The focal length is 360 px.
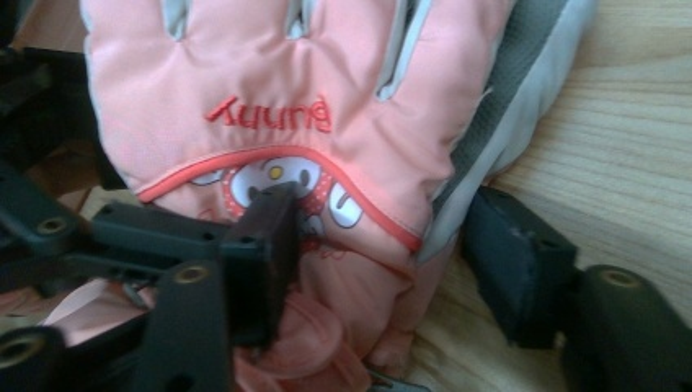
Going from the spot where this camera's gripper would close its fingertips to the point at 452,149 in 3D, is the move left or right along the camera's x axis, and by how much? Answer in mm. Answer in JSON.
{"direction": "right", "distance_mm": 19}

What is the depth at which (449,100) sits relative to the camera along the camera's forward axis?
89mm

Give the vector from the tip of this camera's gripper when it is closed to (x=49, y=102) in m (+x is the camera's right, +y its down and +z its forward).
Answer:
(-0.115, -0.040, 0.014)

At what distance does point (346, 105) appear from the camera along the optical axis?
3.33 inches

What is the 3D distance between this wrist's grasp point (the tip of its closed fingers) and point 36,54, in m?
0.143

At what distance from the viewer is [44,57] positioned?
13.5 centimetres

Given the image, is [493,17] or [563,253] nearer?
[563,253]

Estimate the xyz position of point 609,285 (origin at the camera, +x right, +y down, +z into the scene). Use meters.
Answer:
(0.046, 0.016, 0.062)

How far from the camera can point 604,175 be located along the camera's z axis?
99 millimetres

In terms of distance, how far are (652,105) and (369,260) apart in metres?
0.091

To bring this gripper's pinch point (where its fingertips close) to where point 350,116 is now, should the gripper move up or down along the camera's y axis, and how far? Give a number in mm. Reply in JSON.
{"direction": "up", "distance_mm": 25}

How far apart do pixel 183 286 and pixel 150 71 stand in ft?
0.184

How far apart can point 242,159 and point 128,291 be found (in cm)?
4.1

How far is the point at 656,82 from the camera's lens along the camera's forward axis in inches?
3.92

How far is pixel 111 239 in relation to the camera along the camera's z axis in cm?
7.8

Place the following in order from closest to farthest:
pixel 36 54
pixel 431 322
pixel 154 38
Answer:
pixel 154 38 → pixel 431 322 → pixel 36 54

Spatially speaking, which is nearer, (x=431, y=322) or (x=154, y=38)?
(x=154, y=38)

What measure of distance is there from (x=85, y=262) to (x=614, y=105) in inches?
5.64

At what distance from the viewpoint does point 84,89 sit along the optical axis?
5.20 inches

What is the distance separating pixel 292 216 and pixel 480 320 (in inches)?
2.55

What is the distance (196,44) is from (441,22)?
0.201 feet

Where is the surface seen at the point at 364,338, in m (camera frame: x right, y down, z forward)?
(0.005, 0.034, 0.084)

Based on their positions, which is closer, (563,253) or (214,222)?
(563,253)

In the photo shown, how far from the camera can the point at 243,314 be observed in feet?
0.236

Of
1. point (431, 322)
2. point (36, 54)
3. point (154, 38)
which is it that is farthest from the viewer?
point (36, 54)

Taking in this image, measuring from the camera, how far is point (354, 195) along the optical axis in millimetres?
84

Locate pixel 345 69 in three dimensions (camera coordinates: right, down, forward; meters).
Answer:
(0.000, -0.030, 0.084)
